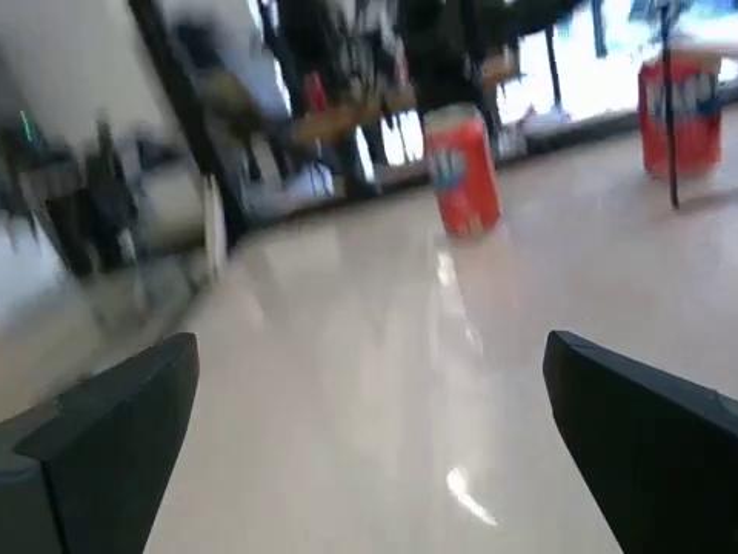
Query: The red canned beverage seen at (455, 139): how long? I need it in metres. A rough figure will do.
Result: 0.14 metres
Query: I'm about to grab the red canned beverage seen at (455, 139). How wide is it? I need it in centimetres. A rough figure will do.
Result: 6 centimetres
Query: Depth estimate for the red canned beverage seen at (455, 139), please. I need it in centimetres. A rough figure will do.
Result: 50 centimetres
